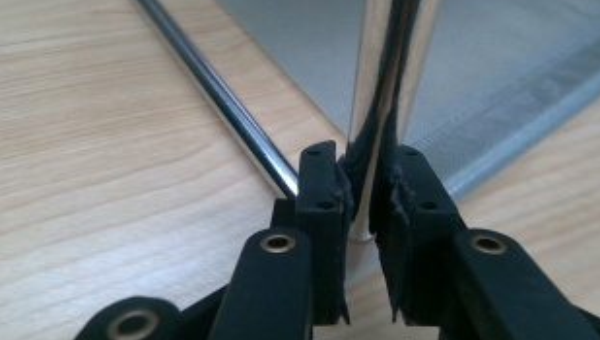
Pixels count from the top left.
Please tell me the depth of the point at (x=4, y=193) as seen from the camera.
14 cm
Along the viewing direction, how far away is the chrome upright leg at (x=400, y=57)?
7 cm
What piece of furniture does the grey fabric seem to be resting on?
Table
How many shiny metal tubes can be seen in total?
Two tubes
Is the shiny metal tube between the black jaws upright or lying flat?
Upright
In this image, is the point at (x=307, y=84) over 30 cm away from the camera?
no
